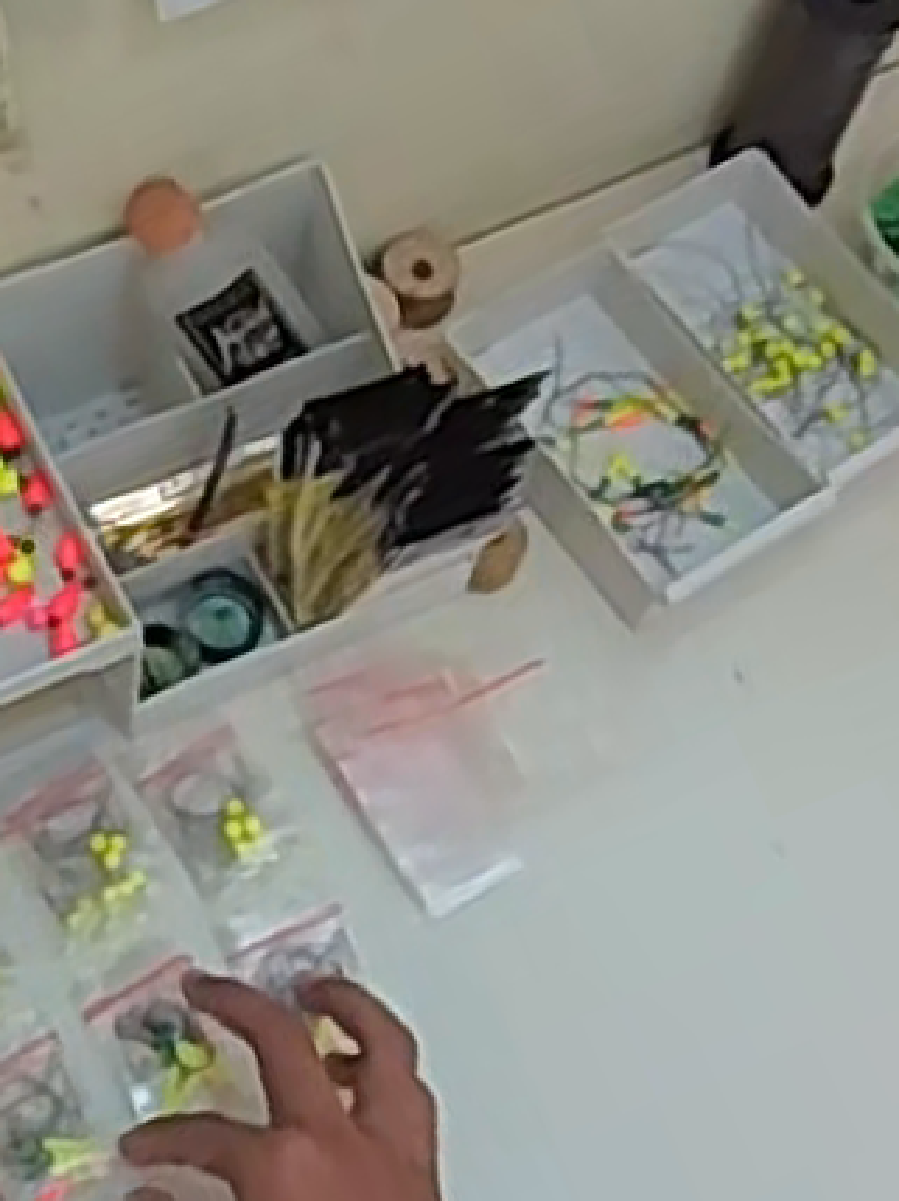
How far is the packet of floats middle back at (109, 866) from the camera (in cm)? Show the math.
Edge pixels: (77, 763), (171, 983)
Real size: about 8.4 cm
Size in the image = sqrt((171 - 77)^2 + (983 - 763)^2) = 239 px
Focal length: about 1970 px
Depth = focal length * real size / size in the image = 1970 * 8.4 / 239 = 69.2 cm
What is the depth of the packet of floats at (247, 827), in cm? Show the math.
Edge pixels: (183, 743), (281, 931)
Real size: about 7.5 cm
Size in the image = sqrt((281 - 183)^2 + (931 - 743)^2) = 212 px
Depth = focal length * real size / size in the image = 1970 * 7.5 / 212 = 69.7 cm
